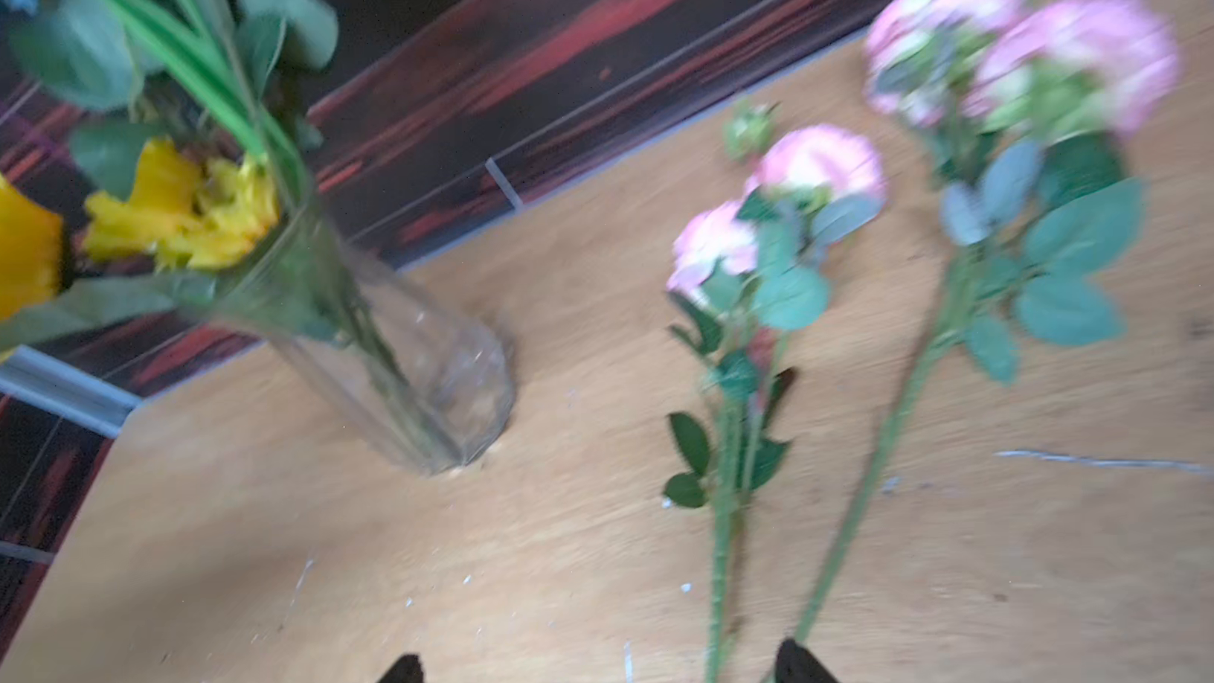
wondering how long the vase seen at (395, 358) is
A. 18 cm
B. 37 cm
A
